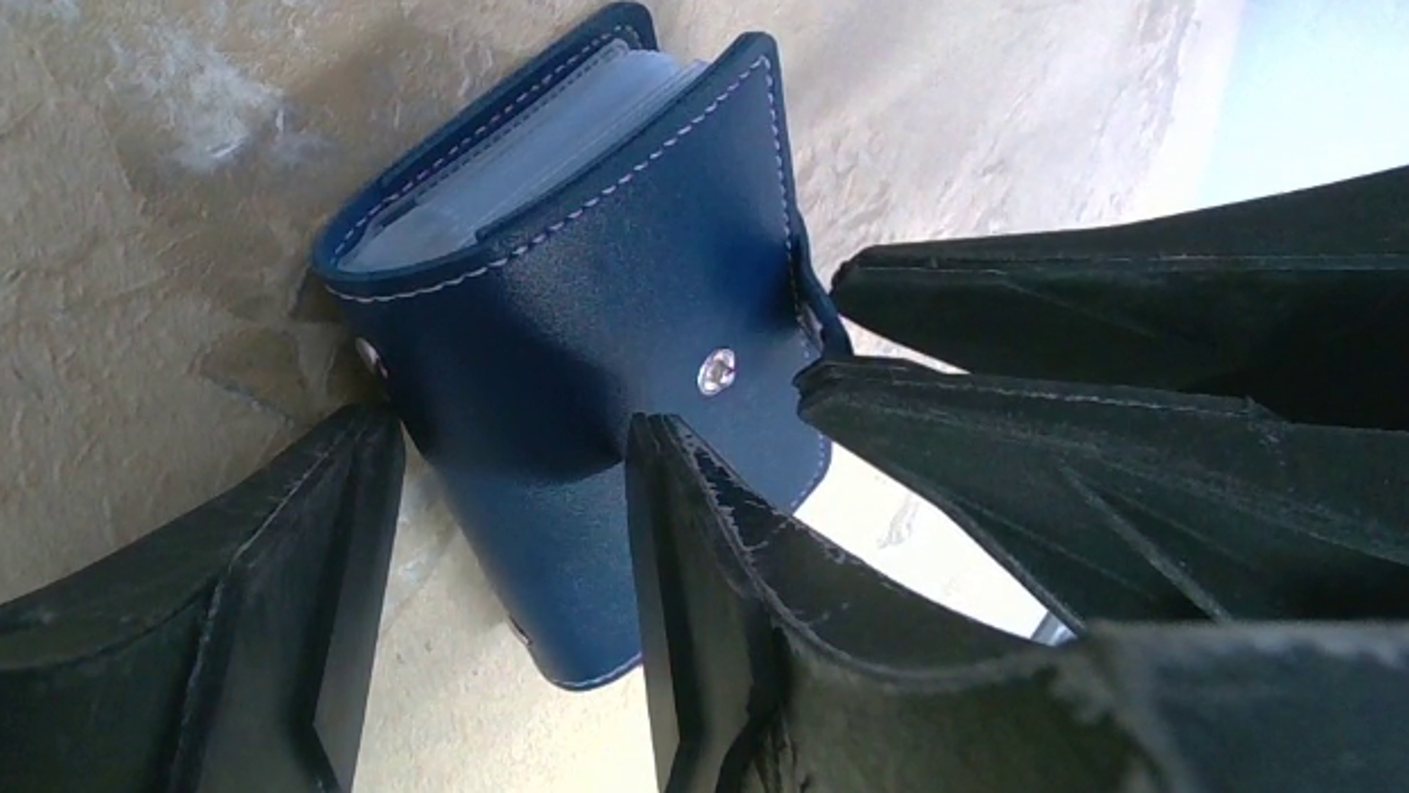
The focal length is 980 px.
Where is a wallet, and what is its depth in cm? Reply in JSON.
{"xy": [565, 270], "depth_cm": 13.5}
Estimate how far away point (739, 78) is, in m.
0.143
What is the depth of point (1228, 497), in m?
0.119
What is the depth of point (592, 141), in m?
0.141
